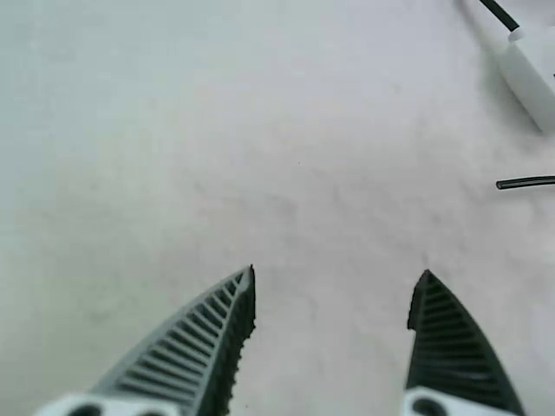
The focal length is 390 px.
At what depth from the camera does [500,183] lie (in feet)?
0.625

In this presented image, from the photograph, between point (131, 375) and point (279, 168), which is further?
point (279, 168)

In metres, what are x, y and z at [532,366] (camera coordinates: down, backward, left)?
(0.068, -0.167, -0.108)

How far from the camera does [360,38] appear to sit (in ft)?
0.769

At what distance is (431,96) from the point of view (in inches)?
8.47

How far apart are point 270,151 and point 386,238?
0.257 feet

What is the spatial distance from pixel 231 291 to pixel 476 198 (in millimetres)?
139

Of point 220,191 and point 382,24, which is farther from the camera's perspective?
point 382,24

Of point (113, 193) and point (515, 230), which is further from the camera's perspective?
point (113, 193)

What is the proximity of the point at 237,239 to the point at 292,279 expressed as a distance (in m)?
0.036

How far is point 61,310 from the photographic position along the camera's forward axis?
203 millimetres

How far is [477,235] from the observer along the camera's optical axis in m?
0.188

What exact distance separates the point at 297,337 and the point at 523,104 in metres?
0.164

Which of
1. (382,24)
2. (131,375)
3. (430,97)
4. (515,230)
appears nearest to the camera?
(131,375)

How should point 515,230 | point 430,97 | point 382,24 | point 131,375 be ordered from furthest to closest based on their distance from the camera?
point 382,24
point 430,97
point 515,230
point 131,375

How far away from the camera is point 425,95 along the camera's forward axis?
216 millimetres

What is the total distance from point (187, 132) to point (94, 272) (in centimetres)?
9.3

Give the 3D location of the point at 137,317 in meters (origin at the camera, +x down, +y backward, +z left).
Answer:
(0.055, -0.197, 0.071)

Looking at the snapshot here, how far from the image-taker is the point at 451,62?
220 mm

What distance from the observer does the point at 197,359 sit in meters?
0.088

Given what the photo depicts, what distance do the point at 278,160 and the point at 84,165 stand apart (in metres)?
0.115

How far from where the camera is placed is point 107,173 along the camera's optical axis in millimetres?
227

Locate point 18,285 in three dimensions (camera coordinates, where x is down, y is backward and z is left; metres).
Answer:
(0.042, -0.211, 0.140)
